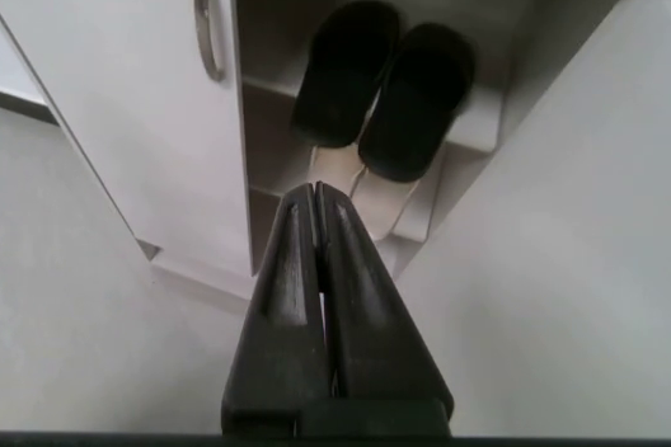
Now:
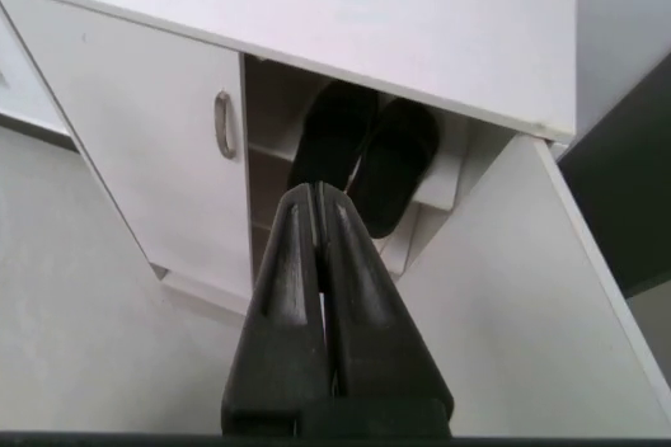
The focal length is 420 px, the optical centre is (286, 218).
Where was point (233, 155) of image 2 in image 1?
[222, 77]
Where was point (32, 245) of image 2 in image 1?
[9, 226]
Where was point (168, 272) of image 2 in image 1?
[159, 251]
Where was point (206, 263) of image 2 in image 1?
[198, 236]
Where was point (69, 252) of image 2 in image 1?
[50, 232]
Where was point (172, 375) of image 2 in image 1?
[164, 365]
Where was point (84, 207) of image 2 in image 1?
[67, 184]
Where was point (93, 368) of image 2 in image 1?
[76, 359]
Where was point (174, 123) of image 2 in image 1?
[147, 38]
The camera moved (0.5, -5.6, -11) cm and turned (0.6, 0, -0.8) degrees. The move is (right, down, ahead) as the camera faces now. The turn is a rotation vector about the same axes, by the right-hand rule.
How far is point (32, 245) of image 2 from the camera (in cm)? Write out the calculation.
Same point in image 1: (9, 226)
Lens distortion: small
Corrected for the turn = (9, 226) rotated by (-0.6, 0, 0.8) degrees = (9, 227)
Disparity in x = 9 - 32 = -23 px
Pixels from centre = 9 - 286 = -277 px
Depth = (focal length · move right - pixels from centre · move ahead) / disparity = (420 · 0.5 - (-277) · (-11)) / (-23) = (210 - 3047) / (-23) = -2837 / (-23) = 123.3 cm
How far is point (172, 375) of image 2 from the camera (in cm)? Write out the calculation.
Same point in image 1: (164, 365)
Lens distortion: small
Corrected for the turn = (164, 365) rotated by (-0.6, 0, 0.8) degrees = (161, 368)
Disparity in x = 161 - 172 = -11 px
Pixels from centre = 161 - 286 = -125 px
Depth = (focal length · move right - pixels from centre · move ahead) / disparity = (420 · 0.5 - (-125) · (-11)) / (-11) = (210 - 1375) / (-11) = -1165 / (-11) = 105.9 cm
